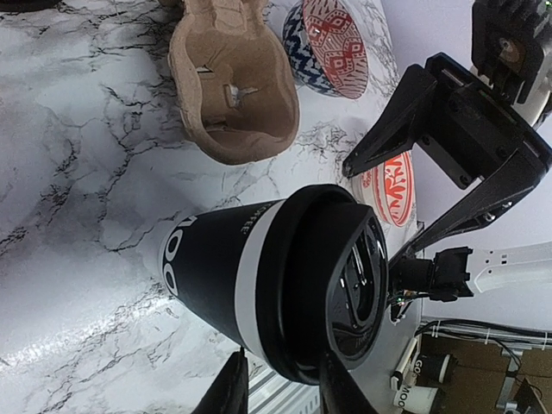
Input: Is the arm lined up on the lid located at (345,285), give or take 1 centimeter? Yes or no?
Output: No.
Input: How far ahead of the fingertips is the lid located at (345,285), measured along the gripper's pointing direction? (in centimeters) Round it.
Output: The along-axis distance from the fingertips to the lid located at (345,285) works out to 2 centimeters.
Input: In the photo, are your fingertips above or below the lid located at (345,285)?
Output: In the photo, the fingertips are below the lid located at (345,285).
